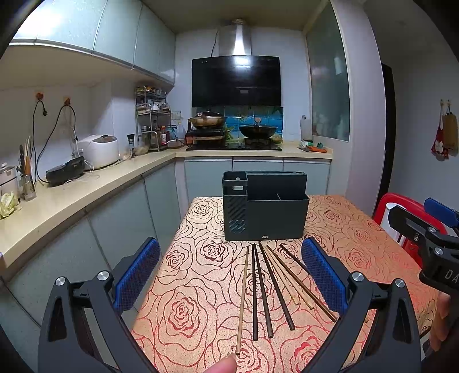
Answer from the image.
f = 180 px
The scene depth at the brown chopstick at (287, 315) is 22.5 cm.
The scene depth at the dark box-shaped utensil holder is 40.1 cm.
The scene depth at the orange rose-patterned cloth is 21.5 cm.
The scene depth at the rice cooker at (101, 152) is 84.1 cm.
The scene depth at the pale bamboo chopstick at (244, 279) is 31.3 cm.
